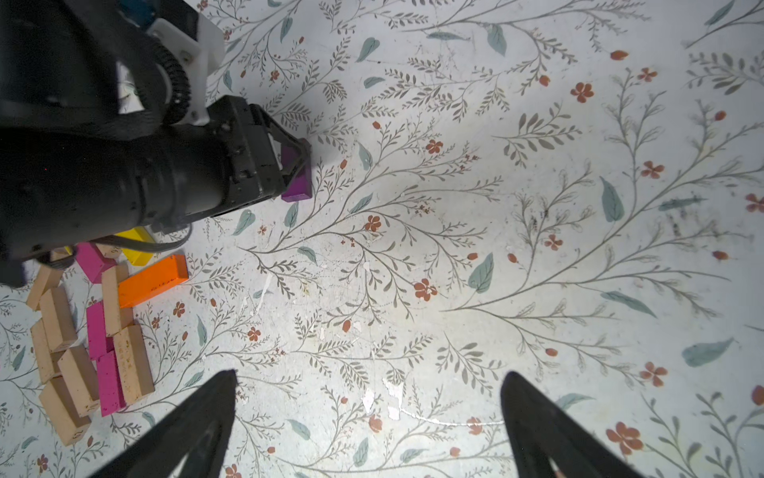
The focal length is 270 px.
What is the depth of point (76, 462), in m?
0.315
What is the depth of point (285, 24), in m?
0.334
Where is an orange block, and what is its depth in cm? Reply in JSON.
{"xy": [165, 274], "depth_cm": 30.5}
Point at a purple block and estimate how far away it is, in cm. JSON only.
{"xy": [99, 342], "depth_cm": 31.5}
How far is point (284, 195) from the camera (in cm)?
27.7
